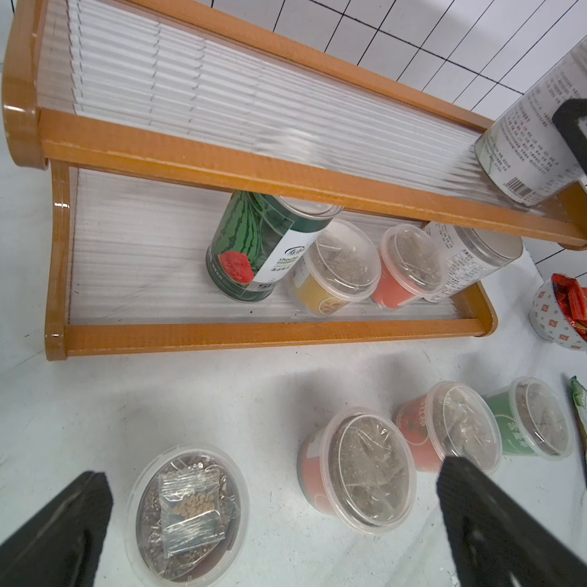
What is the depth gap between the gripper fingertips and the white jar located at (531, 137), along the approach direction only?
23.2 centimeters
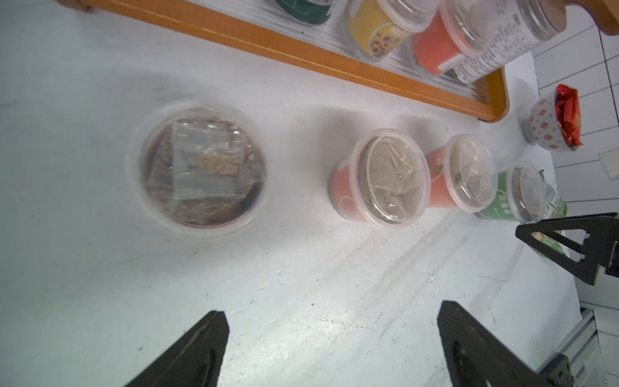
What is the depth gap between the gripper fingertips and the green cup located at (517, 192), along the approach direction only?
17.7 centimeters
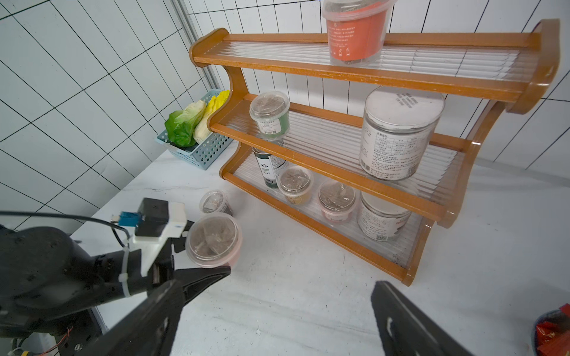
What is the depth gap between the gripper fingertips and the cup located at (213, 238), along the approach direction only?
16.6 centimeters
